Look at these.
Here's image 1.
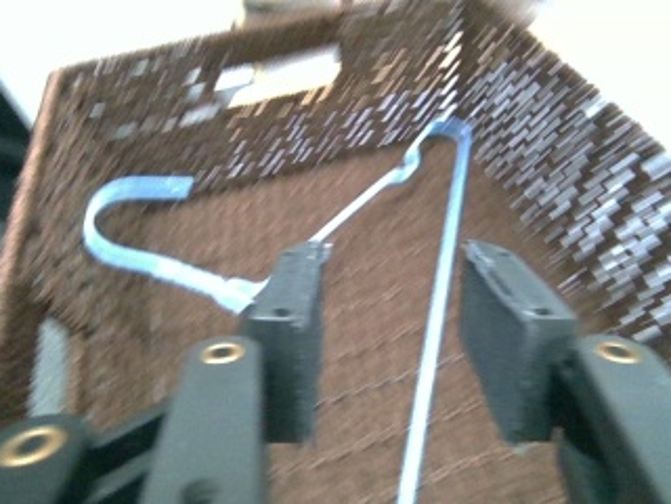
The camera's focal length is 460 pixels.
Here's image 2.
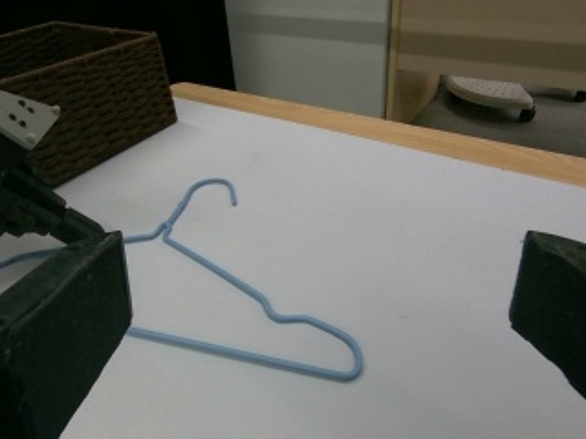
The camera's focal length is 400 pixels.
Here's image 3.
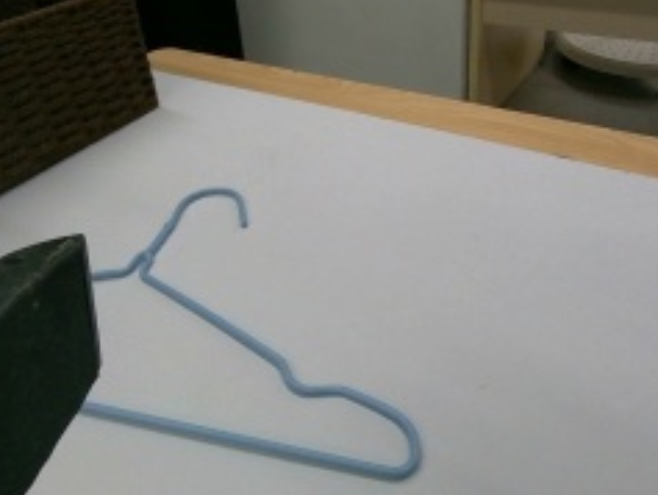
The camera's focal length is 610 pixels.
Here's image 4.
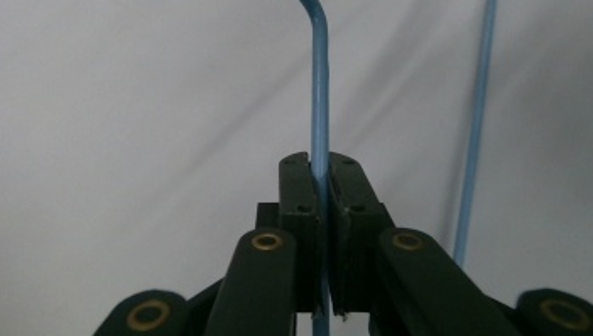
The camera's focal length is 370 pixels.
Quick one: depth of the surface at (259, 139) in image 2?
Approx. 0.499 m.
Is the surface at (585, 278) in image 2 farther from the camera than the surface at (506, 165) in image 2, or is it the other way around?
The surface at (506, 165) in image 2.
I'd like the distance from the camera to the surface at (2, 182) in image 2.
Approx. 0.301 m.
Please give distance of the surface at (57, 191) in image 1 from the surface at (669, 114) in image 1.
Approx. 0.434 m.
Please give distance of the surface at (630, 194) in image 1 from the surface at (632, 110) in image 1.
Approx. 0.037 m.
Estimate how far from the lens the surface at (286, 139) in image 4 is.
Approx. 0.176 m.
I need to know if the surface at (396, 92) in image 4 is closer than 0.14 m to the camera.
No.
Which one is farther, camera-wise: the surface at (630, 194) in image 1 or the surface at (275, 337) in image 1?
The surface at (630, 194) in image 1.
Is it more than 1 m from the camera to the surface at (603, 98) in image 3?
Yes.
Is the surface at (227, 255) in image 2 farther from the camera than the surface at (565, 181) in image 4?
Yes.
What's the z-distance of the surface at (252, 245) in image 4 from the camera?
Approx. 0.067 m.
